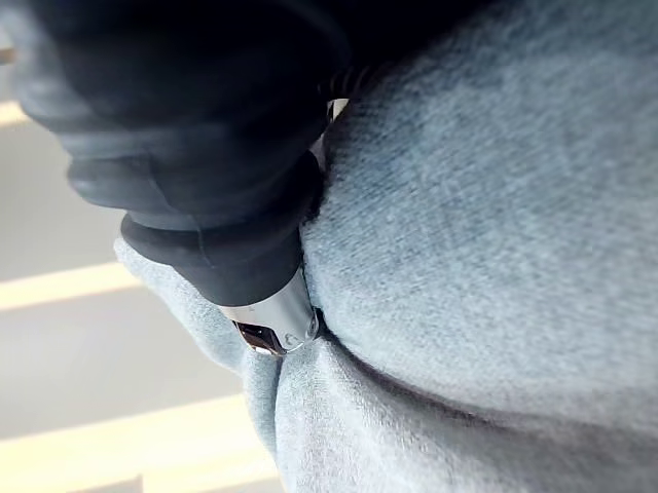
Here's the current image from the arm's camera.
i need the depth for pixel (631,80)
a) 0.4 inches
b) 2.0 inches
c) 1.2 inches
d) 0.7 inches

c)

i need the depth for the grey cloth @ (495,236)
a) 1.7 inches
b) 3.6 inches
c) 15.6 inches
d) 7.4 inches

a)

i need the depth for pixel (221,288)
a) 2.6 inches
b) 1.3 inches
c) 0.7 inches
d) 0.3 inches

a)

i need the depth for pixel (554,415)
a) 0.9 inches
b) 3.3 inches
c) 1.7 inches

c)

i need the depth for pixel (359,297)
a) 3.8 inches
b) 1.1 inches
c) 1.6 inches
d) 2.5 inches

d)

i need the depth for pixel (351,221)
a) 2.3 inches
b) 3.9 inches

a)

